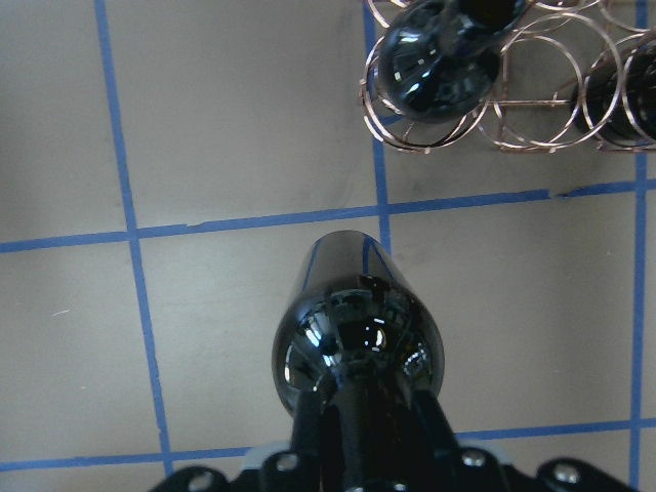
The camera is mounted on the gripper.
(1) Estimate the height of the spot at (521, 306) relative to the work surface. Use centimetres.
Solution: 0.0 cm.
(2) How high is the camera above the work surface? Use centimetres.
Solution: 45.0 cm.
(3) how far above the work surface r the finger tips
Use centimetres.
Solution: 30.2 cm.
